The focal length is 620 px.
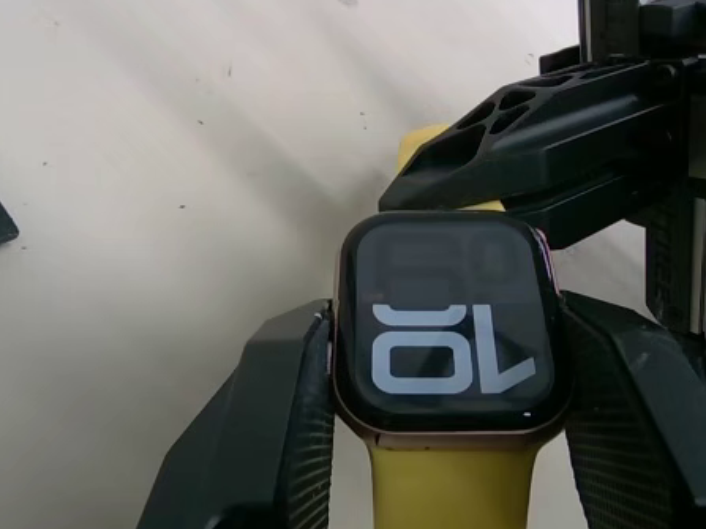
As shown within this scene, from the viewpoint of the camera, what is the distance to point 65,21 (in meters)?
0.174

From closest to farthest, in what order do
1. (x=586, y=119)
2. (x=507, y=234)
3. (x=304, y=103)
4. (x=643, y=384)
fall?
1. (x=643, y=384)
2. (x=507, y=234)
3. (x=586, y=119)
4. (x=304, y=103)

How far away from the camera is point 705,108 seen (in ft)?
0.426

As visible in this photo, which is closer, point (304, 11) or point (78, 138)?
point (78, 138)

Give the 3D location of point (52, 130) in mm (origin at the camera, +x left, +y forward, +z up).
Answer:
(73, 156, 33)

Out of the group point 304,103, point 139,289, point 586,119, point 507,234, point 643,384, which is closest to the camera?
point 643,384

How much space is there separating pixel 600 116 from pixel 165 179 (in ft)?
0.363

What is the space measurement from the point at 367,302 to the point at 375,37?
0.675 feet

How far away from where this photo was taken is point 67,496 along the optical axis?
0.121 m

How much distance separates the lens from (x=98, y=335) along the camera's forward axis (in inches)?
5.47

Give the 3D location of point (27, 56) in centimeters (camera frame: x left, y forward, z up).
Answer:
(8.3, 16.2, 5.3)

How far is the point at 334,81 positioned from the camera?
23.6 centimetres

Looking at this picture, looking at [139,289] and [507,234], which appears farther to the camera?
[139,289]

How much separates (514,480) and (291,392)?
0.036m

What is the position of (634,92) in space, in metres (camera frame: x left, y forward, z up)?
(-0.060, 0.128, 0.037)

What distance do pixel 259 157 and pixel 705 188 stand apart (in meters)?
0.124

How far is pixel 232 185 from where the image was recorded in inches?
7.15

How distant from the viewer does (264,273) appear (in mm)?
173

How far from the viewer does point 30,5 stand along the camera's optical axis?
0.170 metres

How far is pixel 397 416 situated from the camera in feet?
0.271

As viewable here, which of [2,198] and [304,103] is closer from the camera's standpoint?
[2,198]

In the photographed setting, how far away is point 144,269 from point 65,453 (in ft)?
0.151

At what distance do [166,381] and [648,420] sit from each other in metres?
0.109
